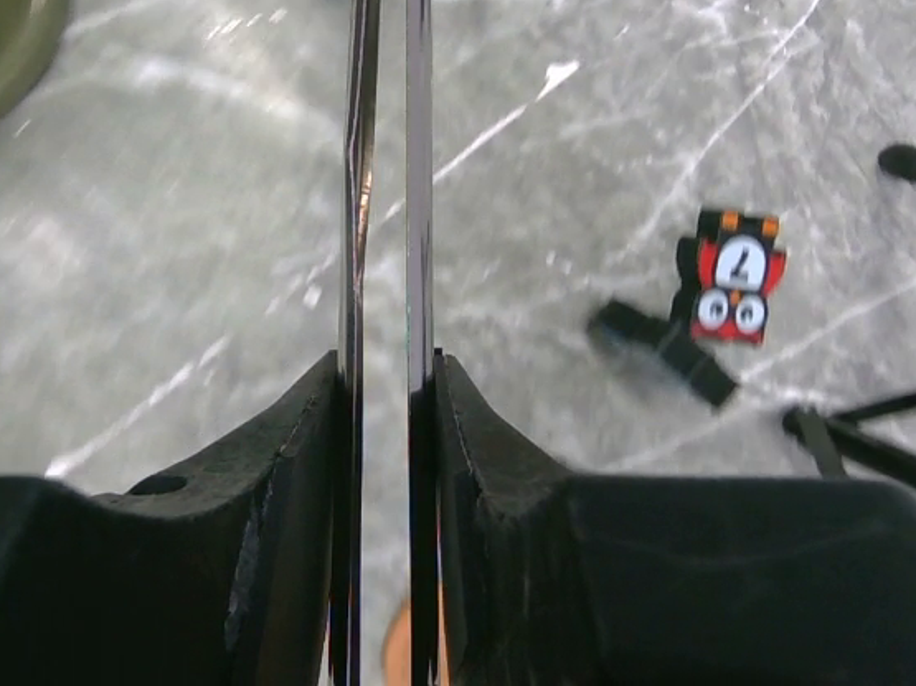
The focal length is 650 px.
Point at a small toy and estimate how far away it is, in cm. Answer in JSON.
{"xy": [728, 266], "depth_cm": 33.6}
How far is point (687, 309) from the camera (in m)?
0.341
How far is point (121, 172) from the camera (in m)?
0.283
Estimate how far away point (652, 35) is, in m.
0.328
